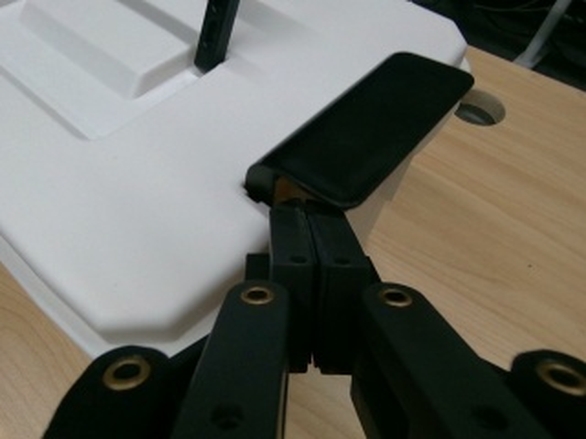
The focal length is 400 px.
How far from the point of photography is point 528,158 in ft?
1.06

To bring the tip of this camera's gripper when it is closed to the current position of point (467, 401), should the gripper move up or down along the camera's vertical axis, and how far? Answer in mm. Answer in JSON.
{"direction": "down", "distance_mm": 16}

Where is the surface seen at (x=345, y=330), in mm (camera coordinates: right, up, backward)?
(10, -22, -80)

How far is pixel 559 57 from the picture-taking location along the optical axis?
1488 mm

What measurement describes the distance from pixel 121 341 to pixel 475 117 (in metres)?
0.36

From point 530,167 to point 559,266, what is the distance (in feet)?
0.28

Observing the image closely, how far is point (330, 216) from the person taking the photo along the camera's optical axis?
3.84 inches

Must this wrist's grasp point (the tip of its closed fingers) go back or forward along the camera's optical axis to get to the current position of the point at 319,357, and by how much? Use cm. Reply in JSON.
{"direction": "back", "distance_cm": 3.1}

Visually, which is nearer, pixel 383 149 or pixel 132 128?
pixel 383 149

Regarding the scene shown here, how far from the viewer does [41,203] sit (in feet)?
0.34

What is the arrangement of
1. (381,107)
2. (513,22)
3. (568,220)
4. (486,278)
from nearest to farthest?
(381,107) < (486,278) < (568,220) < (513,22)

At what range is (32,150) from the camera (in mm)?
122

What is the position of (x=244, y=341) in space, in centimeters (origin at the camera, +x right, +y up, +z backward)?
(-0.8, -1.9, -6.1)

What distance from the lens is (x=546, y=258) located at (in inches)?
10.73

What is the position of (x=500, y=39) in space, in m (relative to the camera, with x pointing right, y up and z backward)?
(0.783, 0.683, -1.543)

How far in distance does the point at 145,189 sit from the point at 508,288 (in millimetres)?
236

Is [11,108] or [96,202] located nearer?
[96,202]

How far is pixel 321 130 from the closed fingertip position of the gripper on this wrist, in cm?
3.4

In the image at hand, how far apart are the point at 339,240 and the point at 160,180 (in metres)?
0.06

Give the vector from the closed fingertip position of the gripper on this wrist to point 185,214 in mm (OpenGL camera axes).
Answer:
(-32, 8, 3)

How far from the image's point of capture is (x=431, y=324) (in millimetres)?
66

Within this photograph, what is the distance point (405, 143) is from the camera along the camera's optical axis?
117 mm

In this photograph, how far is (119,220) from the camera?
0.344 feet

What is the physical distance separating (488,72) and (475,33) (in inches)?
55.25

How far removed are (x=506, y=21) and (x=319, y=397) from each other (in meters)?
1.85

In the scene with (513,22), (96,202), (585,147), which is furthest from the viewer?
(513,22)

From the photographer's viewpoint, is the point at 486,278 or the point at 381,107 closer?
the point at 381,107
